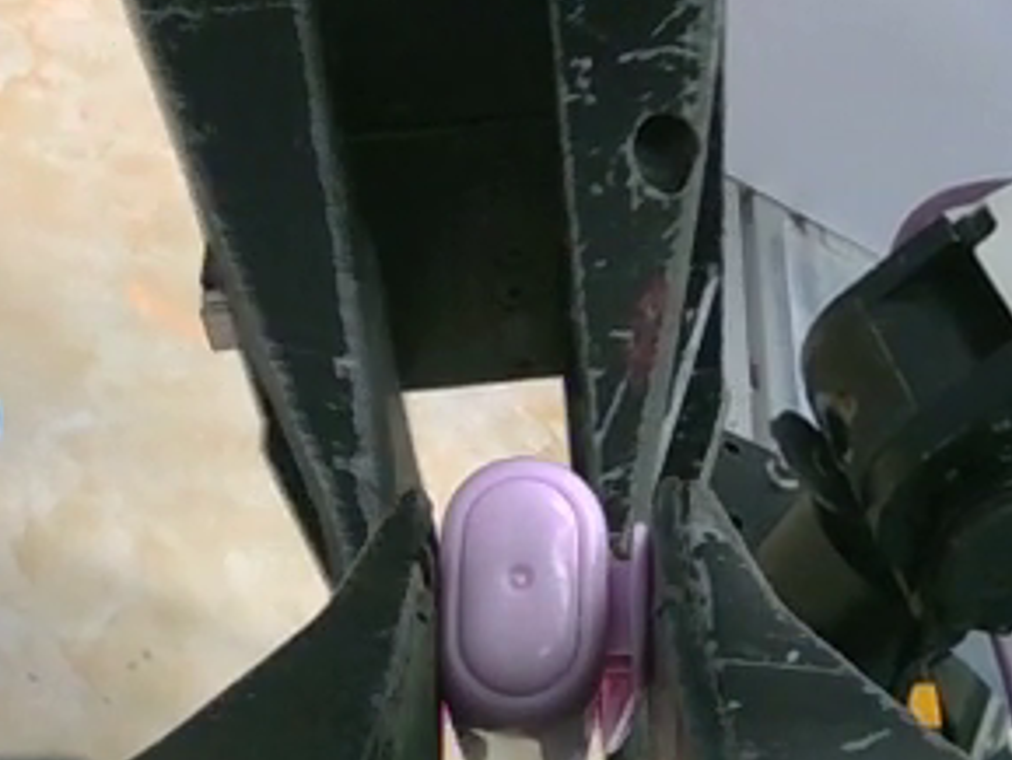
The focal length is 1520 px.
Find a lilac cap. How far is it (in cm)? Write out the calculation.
Pixel: (520, 516)
Edges: (525, 460), (525, 726)
Span in the image = 726 − 460 = 266 px
Actual span ≈ 2.1 cm
Depth = focal length × actual span ÷ span in the image = 1520 × 2.1 ÷ 266 = 12.0 cm
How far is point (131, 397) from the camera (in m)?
0.438
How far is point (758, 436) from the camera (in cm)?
59.2
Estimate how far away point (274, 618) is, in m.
0.403
